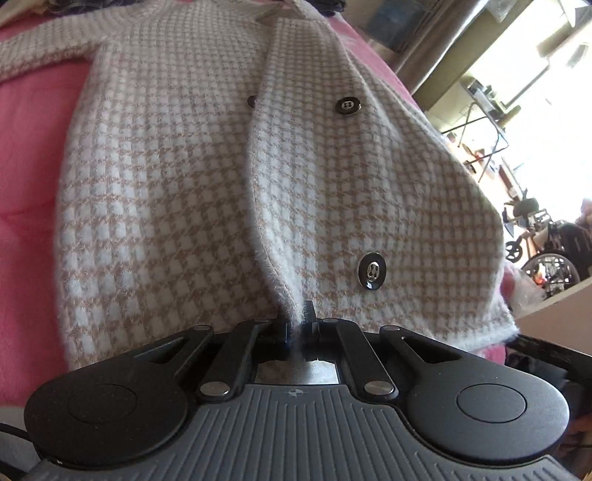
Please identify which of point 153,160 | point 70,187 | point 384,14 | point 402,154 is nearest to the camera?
point 70,187

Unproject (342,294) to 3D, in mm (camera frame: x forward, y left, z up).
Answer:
(169, -27, -31)

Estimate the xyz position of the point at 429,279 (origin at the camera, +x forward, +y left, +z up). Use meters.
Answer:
(0.196, -0.101, -0.027)

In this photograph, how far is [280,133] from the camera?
198 millimetres

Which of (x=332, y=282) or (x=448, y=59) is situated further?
(x=448, y=59)

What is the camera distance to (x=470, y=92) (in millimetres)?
1322

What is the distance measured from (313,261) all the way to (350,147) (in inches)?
4.04

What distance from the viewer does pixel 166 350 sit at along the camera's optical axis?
80mm

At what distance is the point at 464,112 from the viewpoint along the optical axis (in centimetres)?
156.9

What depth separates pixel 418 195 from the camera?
210 millimetres

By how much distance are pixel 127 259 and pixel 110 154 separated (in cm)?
7.3

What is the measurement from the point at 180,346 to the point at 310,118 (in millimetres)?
199

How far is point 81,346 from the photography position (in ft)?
0.311

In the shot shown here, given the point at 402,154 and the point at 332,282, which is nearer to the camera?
the point at 332,282

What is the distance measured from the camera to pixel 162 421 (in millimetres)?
47

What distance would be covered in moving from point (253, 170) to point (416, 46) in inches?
64.82

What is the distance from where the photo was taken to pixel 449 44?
3.542 ft
